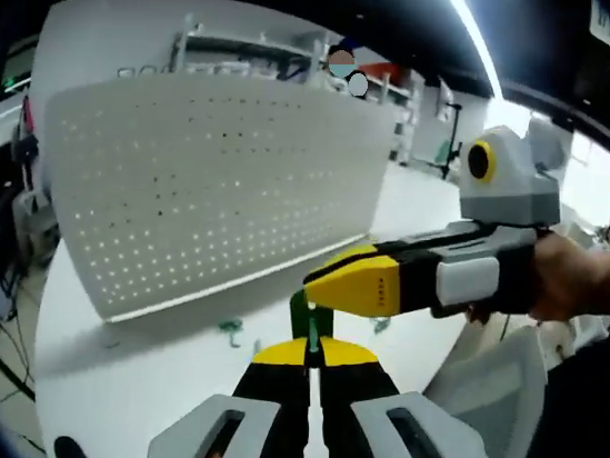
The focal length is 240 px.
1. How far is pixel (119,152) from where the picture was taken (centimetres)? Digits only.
22.0
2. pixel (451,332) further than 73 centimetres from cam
nope
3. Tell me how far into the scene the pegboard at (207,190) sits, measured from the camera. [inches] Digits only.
13.0
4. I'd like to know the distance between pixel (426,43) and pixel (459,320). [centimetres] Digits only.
439.9
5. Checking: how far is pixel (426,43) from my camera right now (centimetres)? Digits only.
268.9
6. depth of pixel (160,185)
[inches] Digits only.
11.0
